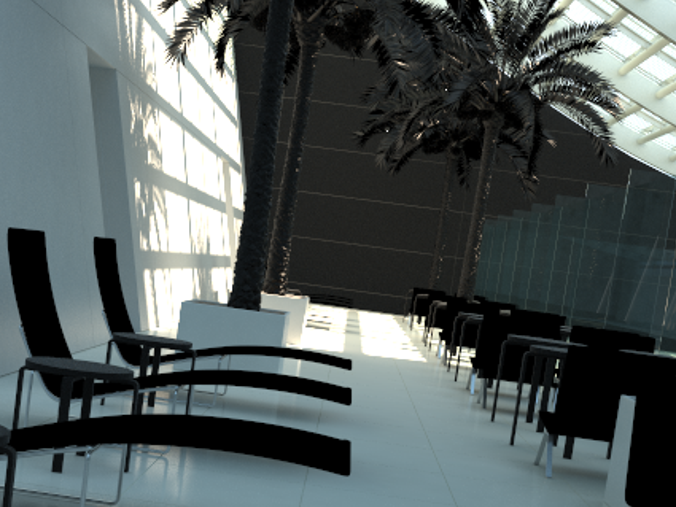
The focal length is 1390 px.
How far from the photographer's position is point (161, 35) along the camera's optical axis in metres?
22.4

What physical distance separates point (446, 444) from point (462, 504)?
2634mm

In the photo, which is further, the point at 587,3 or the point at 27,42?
the point at 587,3

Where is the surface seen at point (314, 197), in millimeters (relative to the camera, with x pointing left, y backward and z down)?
(675, -38278, -1472)

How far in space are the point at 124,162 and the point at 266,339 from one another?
5.24 meters

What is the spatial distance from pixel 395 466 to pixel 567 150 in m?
30.5

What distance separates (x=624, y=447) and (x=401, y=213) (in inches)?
1196

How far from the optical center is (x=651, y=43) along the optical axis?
28638mm

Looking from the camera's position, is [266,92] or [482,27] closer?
[266,92]

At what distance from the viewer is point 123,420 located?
5.80 m

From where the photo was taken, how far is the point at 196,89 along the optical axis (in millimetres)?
27167

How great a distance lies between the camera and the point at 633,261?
15.8 m

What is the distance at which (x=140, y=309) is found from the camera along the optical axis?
17603mm

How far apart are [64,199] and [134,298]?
4.12m

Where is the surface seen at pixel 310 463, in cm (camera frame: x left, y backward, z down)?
(10, -508, 78)

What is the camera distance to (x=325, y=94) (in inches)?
1508

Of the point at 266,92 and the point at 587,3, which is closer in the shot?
the point at 266,92

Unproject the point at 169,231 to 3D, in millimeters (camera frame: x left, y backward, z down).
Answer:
(2572, -21154, -325)

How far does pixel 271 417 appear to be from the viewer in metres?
10.2

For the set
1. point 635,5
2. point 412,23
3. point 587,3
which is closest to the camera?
point 412,23

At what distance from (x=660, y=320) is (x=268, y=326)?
4.79 m

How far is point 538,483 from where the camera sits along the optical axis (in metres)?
8.66

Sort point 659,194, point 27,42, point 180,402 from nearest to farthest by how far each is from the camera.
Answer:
1. point 180,402
2. point 27,42
3. point 659,194
